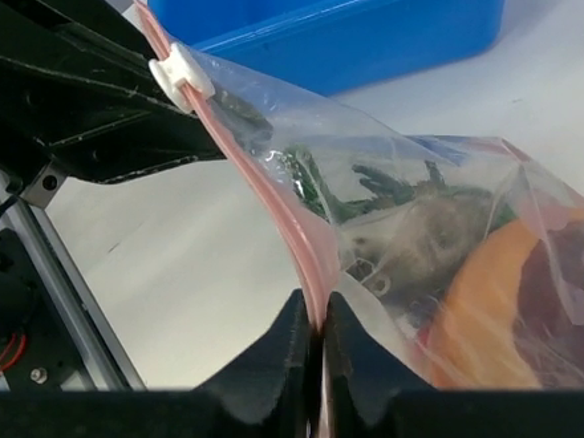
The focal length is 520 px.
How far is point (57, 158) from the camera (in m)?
0.189
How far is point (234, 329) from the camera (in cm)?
43.1
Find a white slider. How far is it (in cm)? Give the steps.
Location: (179, 71)
Opposite edges: (165, 91), (198, 65)
Size in the image = sqrt((198 - 165)^2 + (91 - 65)^2) = 42 px
Physical size ≈ 1.0 cm
Distance from the camera = focal length * physical size / size in the image = 520 * 1.0 / 42 = 12.4 cm
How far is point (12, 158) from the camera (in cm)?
19.0
